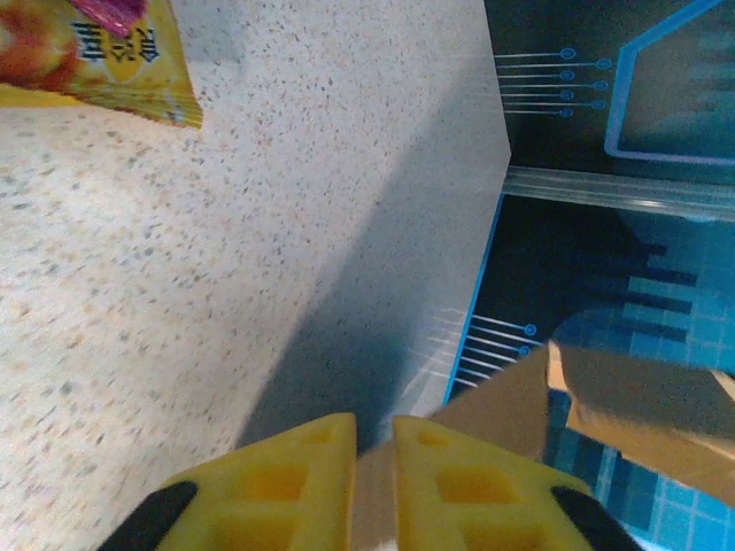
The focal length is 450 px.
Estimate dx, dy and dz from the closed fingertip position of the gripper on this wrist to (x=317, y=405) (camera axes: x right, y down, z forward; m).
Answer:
(-0.038, 0.063, 0.238)

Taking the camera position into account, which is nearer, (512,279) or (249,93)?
(249,93)

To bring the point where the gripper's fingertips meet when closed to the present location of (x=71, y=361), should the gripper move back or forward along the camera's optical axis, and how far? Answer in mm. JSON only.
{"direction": "forward", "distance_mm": 68}

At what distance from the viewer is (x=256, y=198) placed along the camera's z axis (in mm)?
230

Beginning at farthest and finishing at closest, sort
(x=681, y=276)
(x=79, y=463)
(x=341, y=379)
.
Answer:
(x=681, y=276)
(x=341, y=379)
(x=79, y=463)

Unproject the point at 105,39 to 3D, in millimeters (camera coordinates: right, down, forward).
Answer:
(-76, -68, 128)

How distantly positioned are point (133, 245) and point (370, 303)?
0.745 feet

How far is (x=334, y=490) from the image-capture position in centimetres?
6.3

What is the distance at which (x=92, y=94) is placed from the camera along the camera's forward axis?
13.1 centimetres

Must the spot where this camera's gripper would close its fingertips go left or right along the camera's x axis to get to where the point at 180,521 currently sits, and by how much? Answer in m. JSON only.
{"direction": "left", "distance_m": 0.025}

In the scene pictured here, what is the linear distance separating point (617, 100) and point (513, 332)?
36.6cm

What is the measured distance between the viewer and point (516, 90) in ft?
1.960

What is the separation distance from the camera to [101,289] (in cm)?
16.5

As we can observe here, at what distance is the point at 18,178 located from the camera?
0.135 meters

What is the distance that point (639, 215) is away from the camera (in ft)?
2.327

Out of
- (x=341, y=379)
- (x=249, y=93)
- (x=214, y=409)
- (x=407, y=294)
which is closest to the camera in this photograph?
(x=249, y=93)

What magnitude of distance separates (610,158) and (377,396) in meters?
0.523

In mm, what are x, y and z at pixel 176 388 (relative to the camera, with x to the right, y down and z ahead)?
(-89, 53, 208)

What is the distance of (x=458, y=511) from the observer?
0.058m

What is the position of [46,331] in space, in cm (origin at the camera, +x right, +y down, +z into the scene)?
(-11.0, 1.9, 15.1)

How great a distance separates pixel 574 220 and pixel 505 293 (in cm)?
16.6

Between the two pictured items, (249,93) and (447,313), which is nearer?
(249,93)

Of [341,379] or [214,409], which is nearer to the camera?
[214,409]

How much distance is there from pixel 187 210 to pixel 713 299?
734 mm

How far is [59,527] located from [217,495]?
16.0cm

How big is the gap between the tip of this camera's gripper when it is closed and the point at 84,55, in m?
0.129

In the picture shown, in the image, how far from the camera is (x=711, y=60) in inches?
18.37
